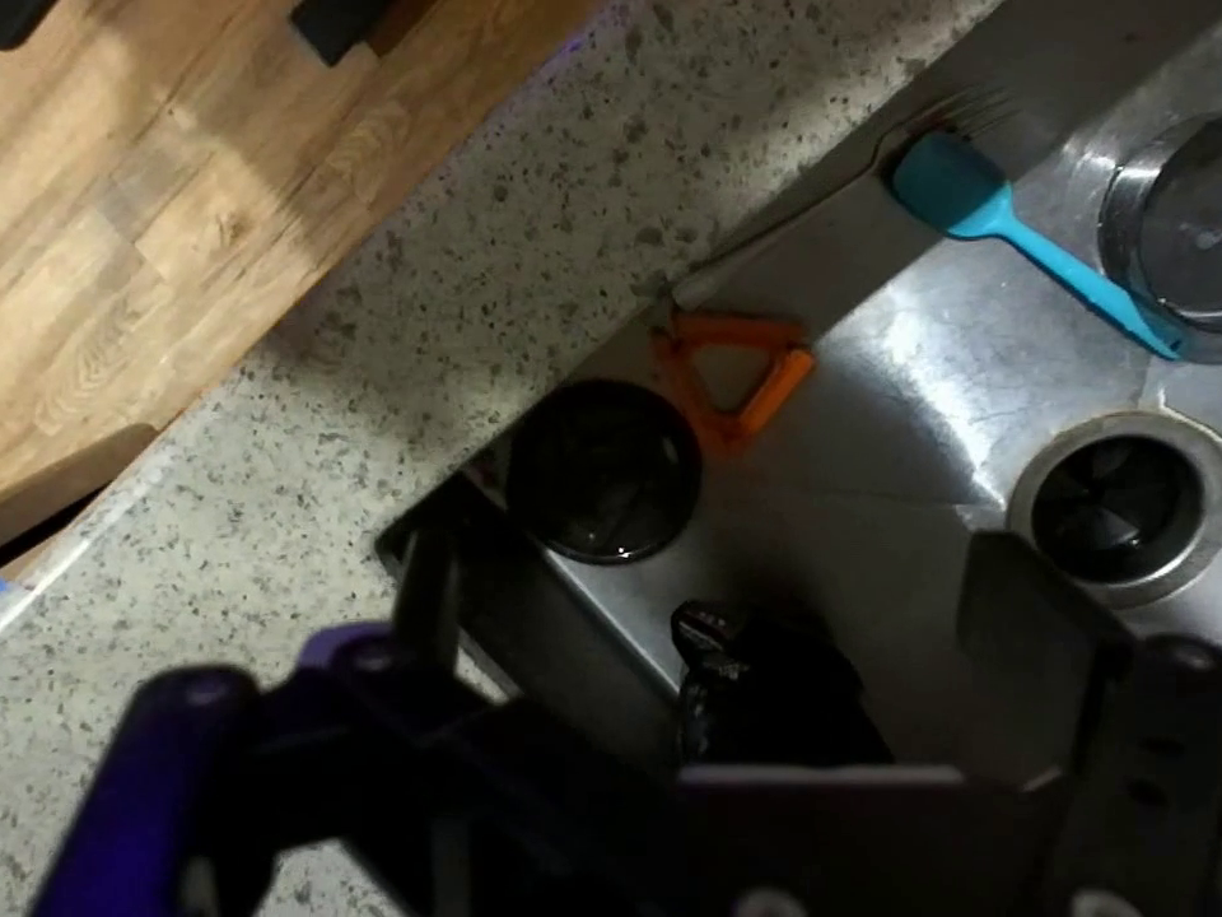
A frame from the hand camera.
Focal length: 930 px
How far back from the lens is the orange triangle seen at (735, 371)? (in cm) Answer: About 51 centimeters
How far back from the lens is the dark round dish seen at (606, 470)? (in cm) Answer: About 53 centimeters
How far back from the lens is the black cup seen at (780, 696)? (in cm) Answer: About 42 centimeters
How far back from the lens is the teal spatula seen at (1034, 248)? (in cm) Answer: About 47 centimeters
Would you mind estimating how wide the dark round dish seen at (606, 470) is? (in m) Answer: About 0.11 meters
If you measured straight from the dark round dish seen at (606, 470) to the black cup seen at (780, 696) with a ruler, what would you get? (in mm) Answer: About 161 millimeters
